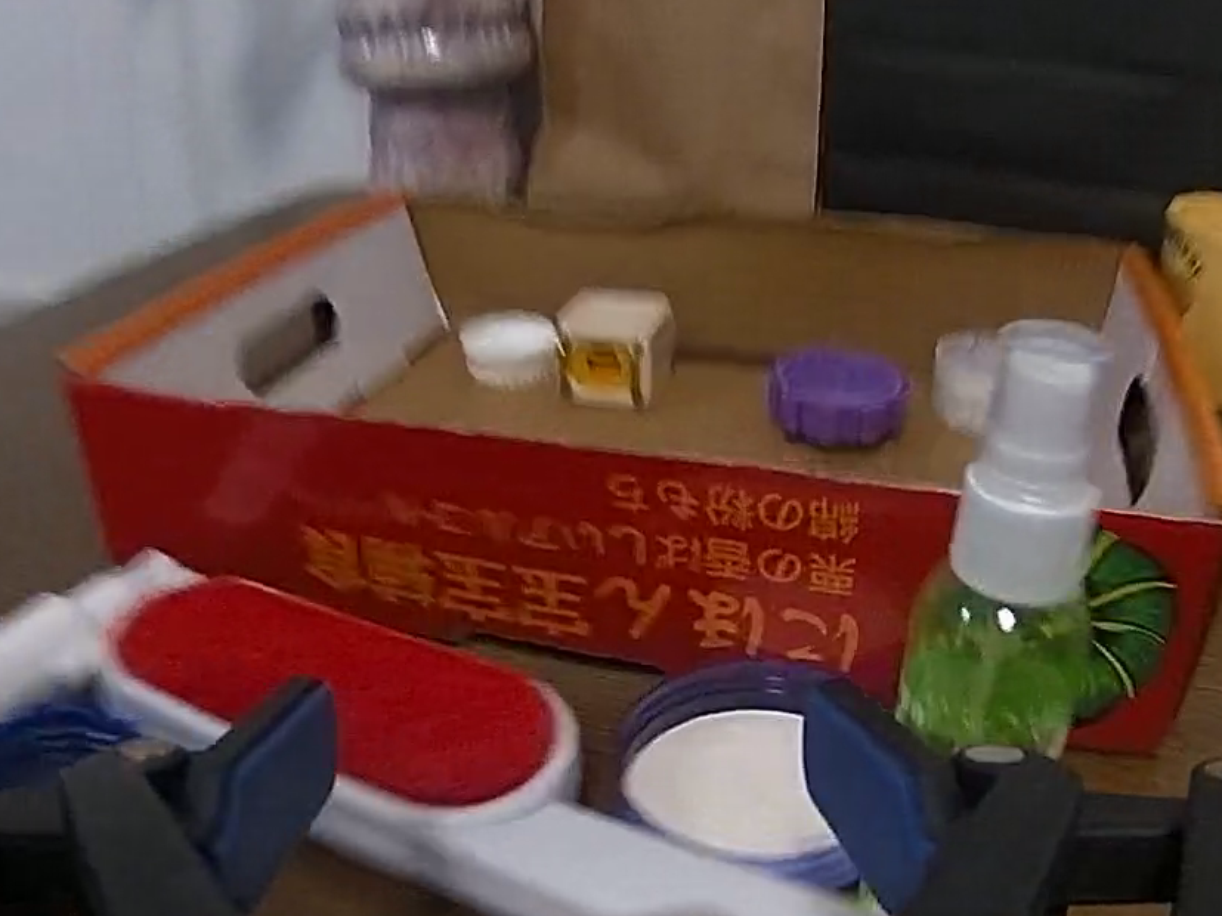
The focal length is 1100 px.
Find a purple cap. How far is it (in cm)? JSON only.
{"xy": [829, 396], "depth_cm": 39.7}
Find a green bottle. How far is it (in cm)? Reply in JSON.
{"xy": [1001, 650], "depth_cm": 16.8}
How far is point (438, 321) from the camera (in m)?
0.519
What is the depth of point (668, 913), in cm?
18.7
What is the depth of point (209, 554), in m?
0.323
